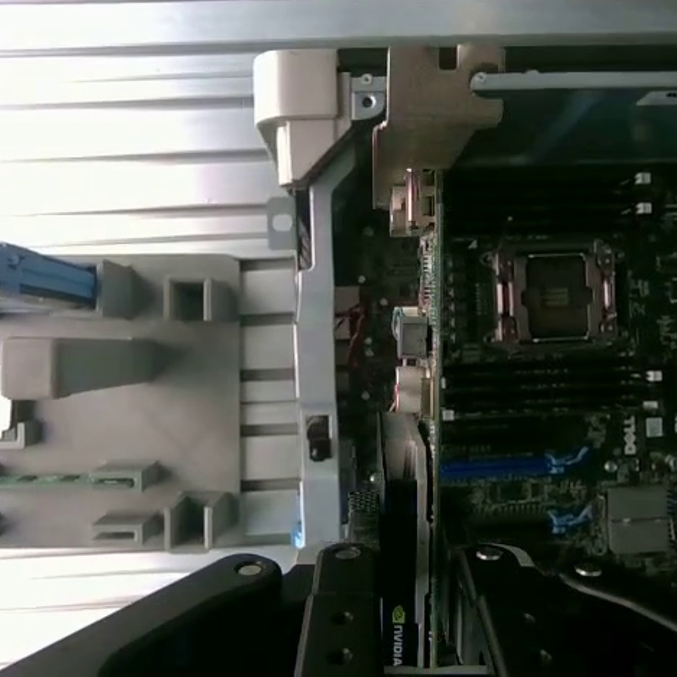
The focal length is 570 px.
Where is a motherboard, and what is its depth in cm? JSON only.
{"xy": [592, 324], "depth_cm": 39.3}
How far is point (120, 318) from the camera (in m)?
0.388
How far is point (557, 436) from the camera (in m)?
0.395
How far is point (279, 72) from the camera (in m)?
0.244
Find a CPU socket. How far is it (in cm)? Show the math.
Pixel: (553, 290)
Endpoints: (495, 296), (614, 289)
Span in pixels = sqrt((614 - 495)^2 + (296 - 289)^2) = 119 px
Real span ≈ 8.4 cm
Distance from the camera = focal length * real span / span in pixels = 570 * 8.4 / 119 = 40.2 cm
